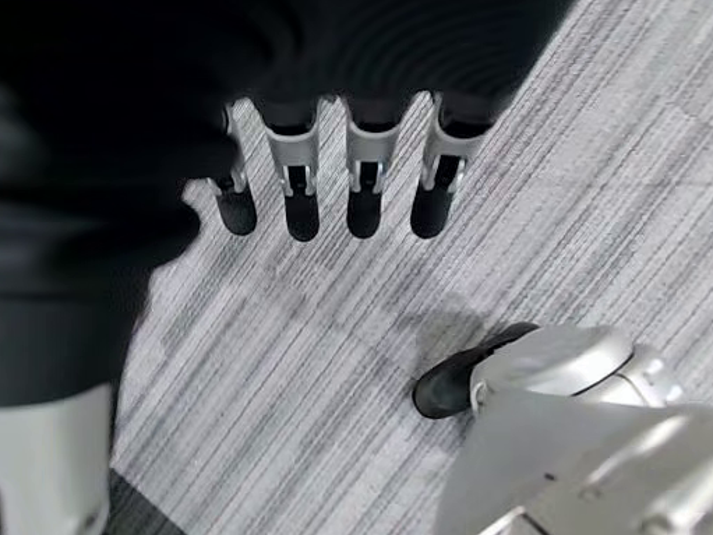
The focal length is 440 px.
How much distance separates the camera from point <381, 362>?
[A] 36.5 centimeters [B] 57.6 centimeters
Answer:
B
Distance between point <272, 425> and point <618, 189> please
[A] 52.3 centimeters [B] 33.6 centimeters [C] 21.6 centimeters [D] 13.9 centimeters
Answer:
A
depth of point <6, 517>
[A] 3.1 centimeters [B] 0.9 centimeters [C] 5.7 centimeters [D] 1.7 centimeters
Answer:
C
What distance separates point <320, 435> from the camera?
[A] 93.2 centimeters [B] 246.4 centimeters [C] 57.3 centimeters [D] 151.5 centimeters
Answer:
C
If you measured straight from point <381, 362> to point <6, 517> with a ruler, what would you get?
[A] 32.5 centimeters [B] 19.8 centimeters [C] 53.3 centimeters [D] 87.3 centimeters
Answer:
C
Camera distance of point <631, 210>?
[A] 57.2 centimeters [B] 14.5 centimeters [C] 113.5 centimeters [D] 28.8 centimeters
Answer:
A
So how far away from us is point <272, 425> in this picture?
[A] 57.8 centimeters [B] 34.2 centimeters [C] 20.2 centimeters [D] 97.6 centimeters
Answer:
A
